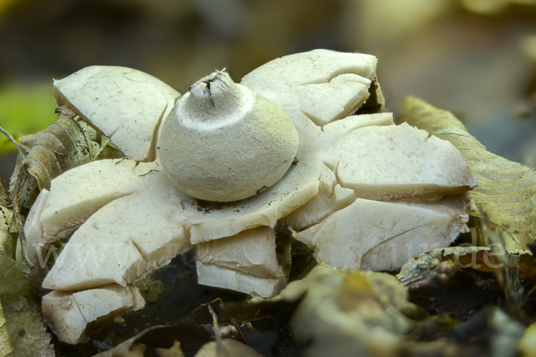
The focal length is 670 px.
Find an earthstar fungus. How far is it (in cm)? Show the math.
Location: (236, 239)
Endpoints: (32, 211), (461, 157)
Span in pixels = √((461 - 32)² + (211 - 157)²) = 432 px
Real span ≈ 7.0 cm
Distance = focal length × real span / span in pixels = 670 × 7.0 / 432 = 10.9 cm
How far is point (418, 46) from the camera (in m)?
0.140
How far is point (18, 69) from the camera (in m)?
0.135
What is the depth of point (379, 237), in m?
0.105
